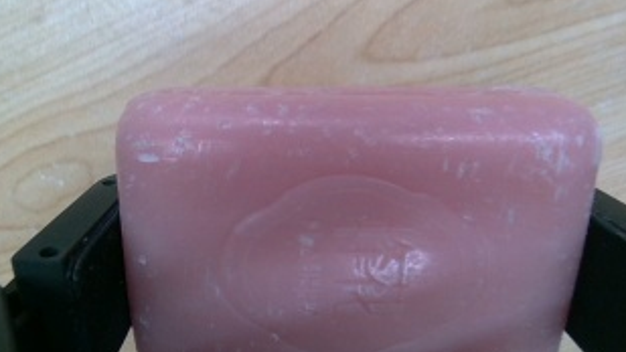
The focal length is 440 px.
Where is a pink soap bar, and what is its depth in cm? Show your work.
Location: (357, 221)
Endpoints: (124, 237), (582, 237)
Span in the image = 582 − 124 = 458 px
Physical span ≈ 7.3 cm
Distance = focal length × physical span / span in the image = 440 × 7.3 / 458 = 7.0 cm
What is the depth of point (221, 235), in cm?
6.8
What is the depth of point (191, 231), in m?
0.07
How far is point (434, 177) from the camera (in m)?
0.06
